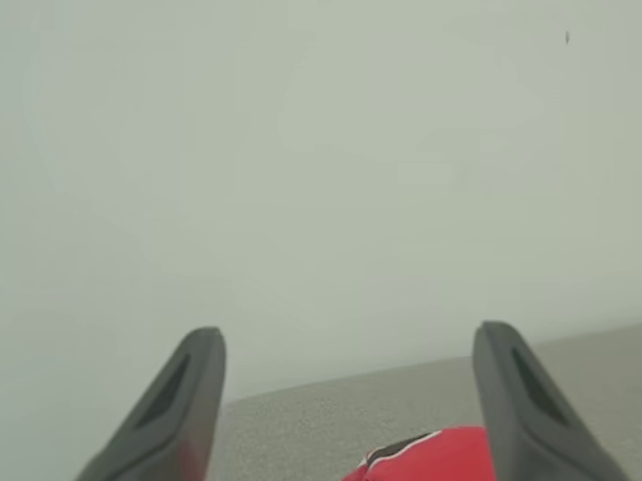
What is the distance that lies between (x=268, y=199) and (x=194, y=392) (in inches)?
14.51

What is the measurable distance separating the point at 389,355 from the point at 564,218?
0.579 ft

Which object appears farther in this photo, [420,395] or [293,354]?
[293,354]

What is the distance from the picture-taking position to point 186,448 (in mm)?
83

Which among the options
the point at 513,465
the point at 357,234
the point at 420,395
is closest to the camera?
the point at 513,465

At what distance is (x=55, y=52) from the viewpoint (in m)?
0.394

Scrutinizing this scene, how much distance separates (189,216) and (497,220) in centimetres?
23.0

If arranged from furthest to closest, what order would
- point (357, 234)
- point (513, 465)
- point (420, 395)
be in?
point (357, 234) → point (420, 395) → point (513, 465)

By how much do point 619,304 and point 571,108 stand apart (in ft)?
0.595

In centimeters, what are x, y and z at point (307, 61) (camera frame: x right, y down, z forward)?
(-0.8, -11.2, 41.7)

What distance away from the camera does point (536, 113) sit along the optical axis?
1.485ft

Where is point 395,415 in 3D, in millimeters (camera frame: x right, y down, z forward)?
(45, 104, 366)

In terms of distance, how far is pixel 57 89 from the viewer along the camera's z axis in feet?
1.320

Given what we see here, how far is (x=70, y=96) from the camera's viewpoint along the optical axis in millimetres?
406

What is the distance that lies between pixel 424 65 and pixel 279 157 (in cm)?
11.2

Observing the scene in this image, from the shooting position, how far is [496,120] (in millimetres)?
450

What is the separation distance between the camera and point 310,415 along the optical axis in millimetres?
371

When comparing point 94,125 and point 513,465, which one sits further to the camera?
point 94,125

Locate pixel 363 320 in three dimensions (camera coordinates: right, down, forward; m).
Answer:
(0.036, 0.065, 0.510)

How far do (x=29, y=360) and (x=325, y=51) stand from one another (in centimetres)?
32.0

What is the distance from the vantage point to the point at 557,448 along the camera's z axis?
78 mm

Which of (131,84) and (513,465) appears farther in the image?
(131,84)

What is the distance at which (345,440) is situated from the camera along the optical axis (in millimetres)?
346
